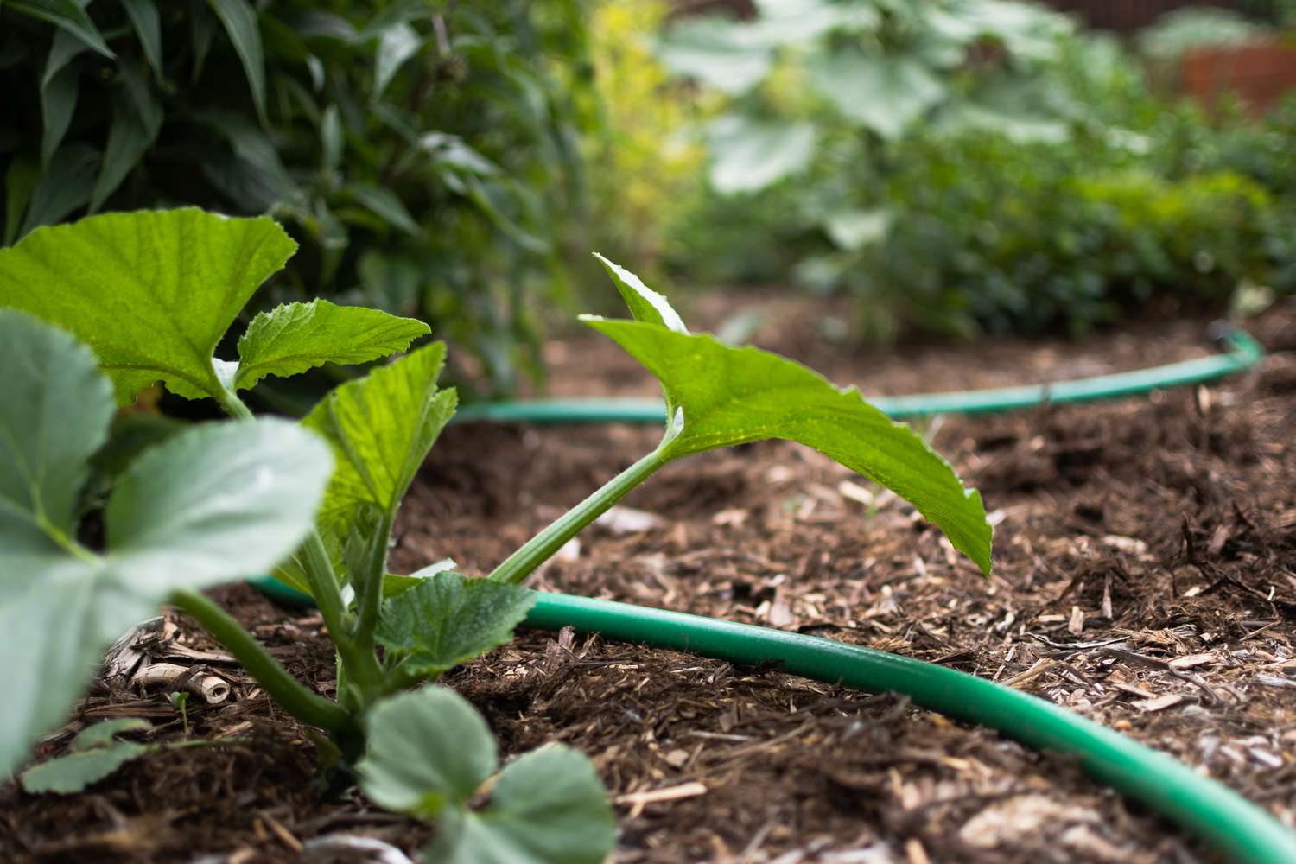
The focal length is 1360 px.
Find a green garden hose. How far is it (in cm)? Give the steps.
Pixel: (902, 407)
Opposite edges: (455, 420), (1259, 362)
Span in the image = √((1259 − 455)² + (420 − 362)²) = 806 px
Actual span ≈ 69.8 cm
Depth = focal length × actual span / span in the image = 1360 × 69.8 / 806 = 117.8 cm
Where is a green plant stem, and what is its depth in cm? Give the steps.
Pixel: (327, 594)
Opposite edges: (228, 390), (376, 698)
Span in the image = √((376 − 228)² + (698 − 390)²) = 342 px
Actual span ≈ 13.6 cm
Depth = focal length × actual span / span in the image = 1360 × 13.6 / 342 = 54.1 cm
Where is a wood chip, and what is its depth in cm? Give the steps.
Pixel: (661, 794)
Opposite edges: (617, 801), (705, 788)
Span in the image = √((705 − 617)² + (801 − 788)²) = 89 px
Actual span ≈ 3.5 cm
Depth = focal length × actual span / span in the image = 1360 × 3.5 / 89 = 53.5 cm
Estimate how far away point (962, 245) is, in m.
1.604
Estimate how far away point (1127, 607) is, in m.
0.700
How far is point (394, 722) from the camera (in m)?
0.461
